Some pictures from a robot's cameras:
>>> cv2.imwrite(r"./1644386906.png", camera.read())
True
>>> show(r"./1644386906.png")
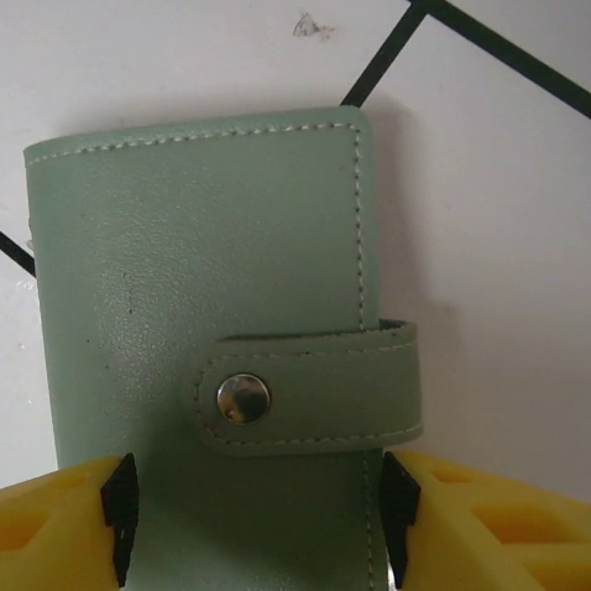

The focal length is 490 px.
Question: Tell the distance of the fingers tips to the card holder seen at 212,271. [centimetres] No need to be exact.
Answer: 4 centimetres

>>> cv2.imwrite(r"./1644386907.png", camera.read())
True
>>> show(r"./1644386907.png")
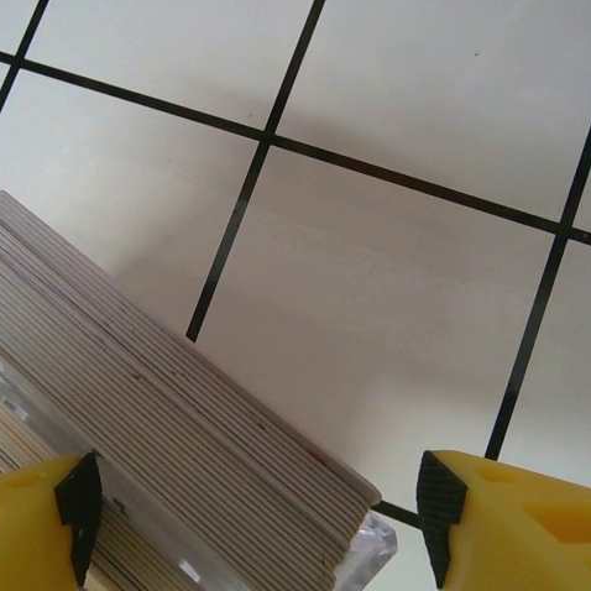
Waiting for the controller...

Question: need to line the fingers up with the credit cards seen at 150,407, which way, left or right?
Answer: Left

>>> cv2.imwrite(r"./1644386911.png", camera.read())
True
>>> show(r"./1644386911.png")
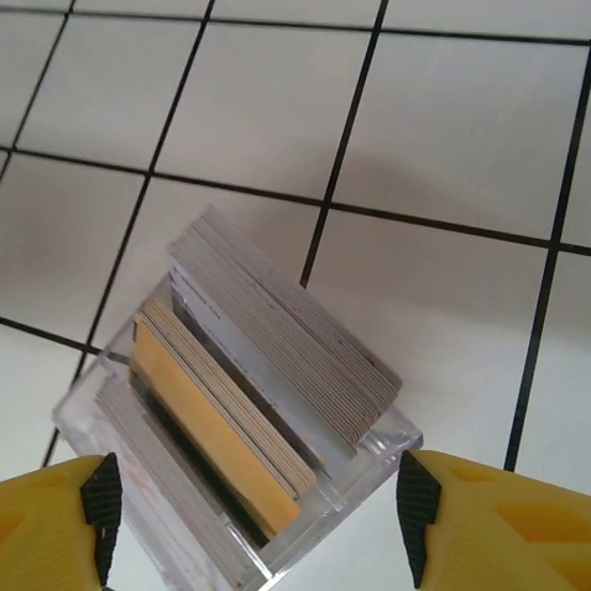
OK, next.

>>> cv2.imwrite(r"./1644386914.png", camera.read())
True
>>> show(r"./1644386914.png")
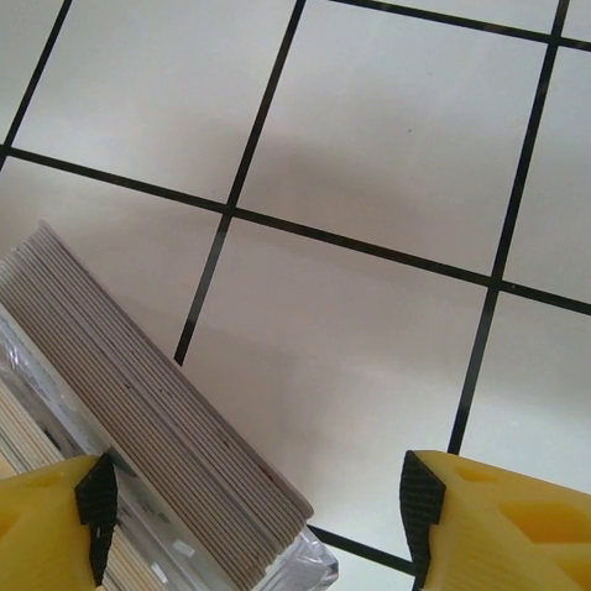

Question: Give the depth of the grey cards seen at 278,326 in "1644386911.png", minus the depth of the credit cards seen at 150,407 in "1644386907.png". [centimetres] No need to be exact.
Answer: 7 centimetres

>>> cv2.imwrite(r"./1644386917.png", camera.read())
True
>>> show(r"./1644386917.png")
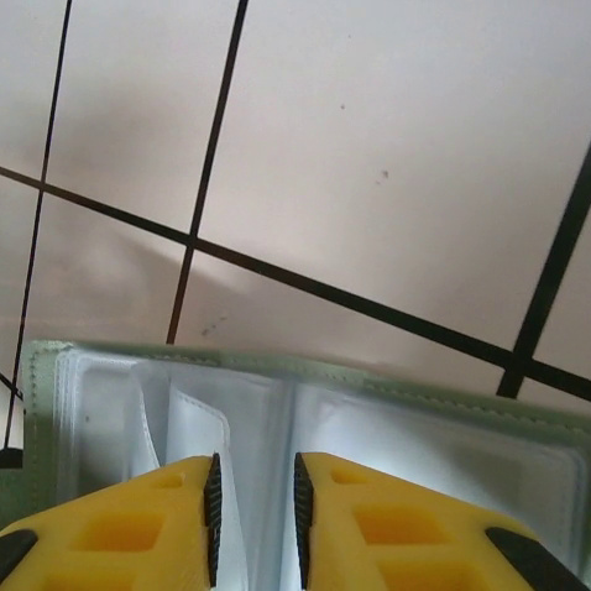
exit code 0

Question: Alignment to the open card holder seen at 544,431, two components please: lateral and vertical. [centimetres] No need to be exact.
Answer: 6 centimetres to the right and 1 centimetre up

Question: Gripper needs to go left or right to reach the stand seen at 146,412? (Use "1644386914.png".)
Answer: Left

